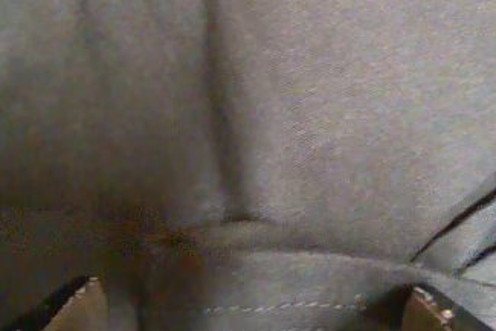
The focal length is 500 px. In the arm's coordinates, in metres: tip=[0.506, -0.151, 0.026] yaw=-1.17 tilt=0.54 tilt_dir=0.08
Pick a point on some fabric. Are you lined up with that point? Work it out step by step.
Fabric: at (115, 46)
Where the gripper would land: (234, 273)
Error right in the picture ≈ -0.030 m
Error up in the picture ≈ 0.055 m
Picture right, in the arm's axes = (cos(yaw), sin(yaw)) = (cos(-1.17), sin(-1.17)) = (0.390, -0.921)
Picture up, in the arm's axes = (-sin(yaw), cos(yaw)) = (0.921, 0.390)
Move = error right × picture right + error up × picture up = -0.030 × (0.390, -0.921) + 0.055 × (0.921, 0.390) = (0.039, 0.049) m
New position = tip + move = (0.506, -0.151) + (0.039, 0.049) = (0.545, -0.102) m
Distance to move = √(0.039² + 0.049²) = 0.063 m
Lined up (within 0.02 m)? 0.063 ≥ 0.02, so no
